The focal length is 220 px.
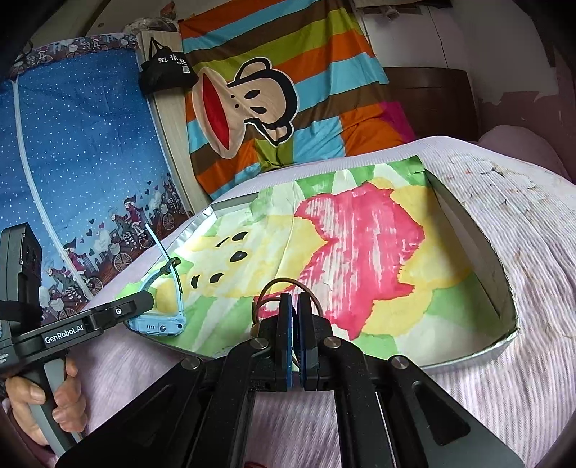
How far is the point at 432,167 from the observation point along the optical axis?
10.19 inches

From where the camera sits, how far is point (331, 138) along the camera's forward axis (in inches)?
41.11

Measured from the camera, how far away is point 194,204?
131.7cm

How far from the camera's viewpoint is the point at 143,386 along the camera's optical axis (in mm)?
138

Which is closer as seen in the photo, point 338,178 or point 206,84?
point 338,178

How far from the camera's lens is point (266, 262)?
240mm

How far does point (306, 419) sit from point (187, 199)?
54.54 inches

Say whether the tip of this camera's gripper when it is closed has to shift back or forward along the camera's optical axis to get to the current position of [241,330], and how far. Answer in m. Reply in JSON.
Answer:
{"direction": "forward", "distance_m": 0.044}

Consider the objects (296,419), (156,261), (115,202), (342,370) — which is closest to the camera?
(342,370)

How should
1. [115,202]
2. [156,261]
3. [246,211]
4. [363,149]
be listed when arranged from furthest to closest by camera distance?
1. [363,149]
2. [115,202]
3. [246,211]
4. [156,261]

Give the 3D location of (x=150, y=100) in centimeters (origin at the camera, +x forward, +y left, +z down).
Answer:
(89.2, 80.8, -82.8)

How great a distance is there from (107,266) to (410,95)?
1.878 metres

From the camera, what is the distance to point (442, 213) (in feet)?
0.643

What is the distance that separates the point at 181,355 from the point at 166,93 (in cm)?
148.1

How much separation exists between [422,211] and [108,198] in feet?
3.479

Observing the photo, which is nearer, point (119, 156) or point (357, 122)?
point (119, 156)

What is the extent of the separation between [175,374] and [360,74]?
1.460 metres

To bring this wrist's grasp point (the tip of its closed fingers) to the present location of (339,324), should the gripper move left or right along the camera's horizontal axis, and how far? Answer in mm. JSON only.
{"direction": "right", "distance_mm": 36}

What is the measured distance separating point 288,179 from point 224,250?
0.155 m

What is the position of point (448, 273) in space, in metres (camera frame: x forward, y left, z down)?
(0.147, -0.131, 0.025)

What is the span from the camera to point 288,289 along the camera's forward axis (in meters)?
0.199

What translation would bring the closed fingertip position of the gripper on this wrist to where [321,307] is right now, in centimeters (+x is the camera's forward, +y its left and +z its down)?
(3.9, -2.4, 1.5)

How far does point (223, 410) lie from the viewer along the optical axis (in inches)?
1.83

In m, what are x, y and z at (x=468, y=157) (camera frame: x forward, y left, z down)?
(0.239, -0.278, -0.132)

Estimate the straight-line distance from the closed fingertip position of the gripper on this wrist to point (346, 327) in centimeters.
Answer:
5.0

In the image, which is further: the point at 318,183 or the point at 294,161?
the point at 294,161

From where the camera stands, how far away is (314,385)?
68 millimetres
